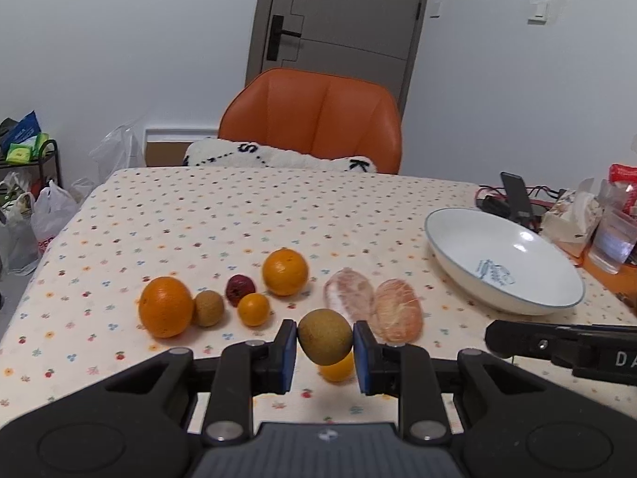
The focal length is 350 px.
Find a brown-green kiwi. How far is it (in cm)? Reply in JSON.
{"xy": [324, 335], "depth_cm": 14.6}
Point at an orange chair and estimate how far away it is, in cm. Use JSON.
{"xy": [316, 121], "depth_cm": 89.1}
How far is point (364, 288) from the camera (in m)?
0.30
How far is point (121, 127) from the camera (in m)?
1.28
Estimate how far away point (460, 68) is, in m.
1.37
